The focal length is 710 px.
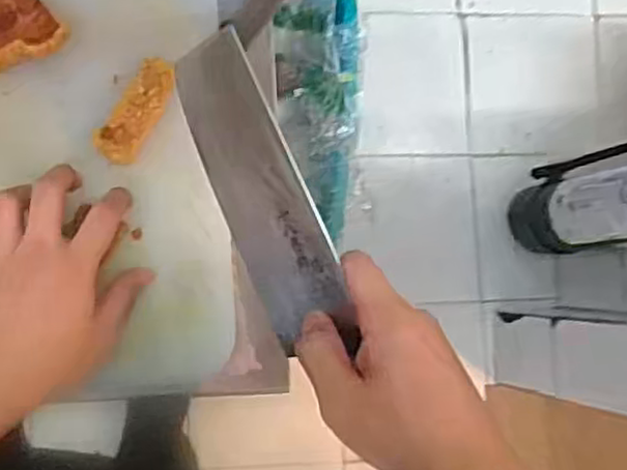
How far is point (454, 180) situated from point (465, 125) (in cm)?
11.6

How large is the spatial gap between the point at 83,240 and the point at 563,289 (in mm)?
1277

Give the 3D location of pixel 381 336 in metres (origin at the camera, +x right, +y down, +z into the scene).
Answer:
(0.032, 0.053, 0.396)

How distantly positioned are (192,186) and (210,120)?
7.8cm

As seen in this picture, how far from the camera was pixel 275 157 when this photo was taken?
1.385 ft

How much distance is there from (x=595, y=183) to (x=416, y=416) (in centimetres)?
101.0

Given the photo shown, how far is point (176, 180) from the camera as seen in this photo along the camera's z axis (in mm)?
502

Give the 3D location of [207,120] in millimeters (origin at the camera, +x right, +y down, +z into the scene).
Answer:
(-67, -72, 442)

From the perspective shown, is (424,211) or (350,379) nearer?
(350,379)

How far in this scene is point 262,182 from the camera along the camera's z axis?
43.6 centimetres

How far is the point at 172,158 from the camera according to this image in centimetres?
49.9

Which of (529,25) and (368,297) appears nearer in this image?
(368,297)

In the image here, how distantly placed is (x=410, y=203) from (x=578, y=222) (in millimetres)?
376

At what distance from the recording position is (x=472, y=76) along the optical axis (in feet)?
5.248

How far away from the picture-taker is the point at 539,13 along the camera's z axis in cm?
166.1

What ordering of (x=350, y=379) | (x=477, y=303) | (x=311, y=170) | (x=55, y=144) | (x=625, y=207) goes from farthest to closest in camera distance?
(x=477, y=303) → (x=625, y=207) → (x=311, y=170) → (x=55, y=144) → (x=350, y=379)

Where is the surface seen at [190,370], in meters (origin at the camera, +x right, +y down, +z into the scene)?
(-0.088, 0.097, 0.502)

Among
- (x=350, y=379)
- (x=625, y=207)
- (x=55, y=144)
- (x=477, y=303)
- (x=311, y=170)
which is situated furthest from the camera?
(x=477, y=303)

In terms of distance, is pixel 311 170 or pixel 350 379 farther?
pixel 311 170

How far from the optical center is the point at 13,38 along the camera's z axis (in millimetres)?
452

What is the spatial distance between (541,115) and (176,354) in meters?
1.362

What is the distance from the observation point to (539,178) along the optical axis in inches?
60.65

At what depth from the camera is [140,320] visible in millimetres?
495
